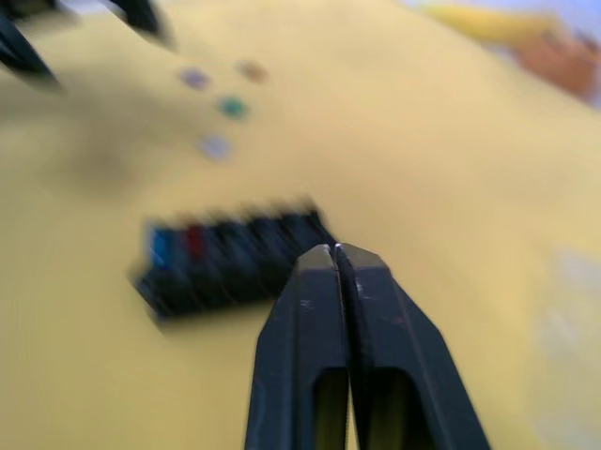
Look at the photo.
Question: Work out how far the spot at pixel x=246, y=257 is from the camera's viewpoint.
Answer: 0.167 metres.

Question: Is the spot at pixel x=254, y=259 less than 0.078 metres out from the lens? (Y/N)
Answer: N.

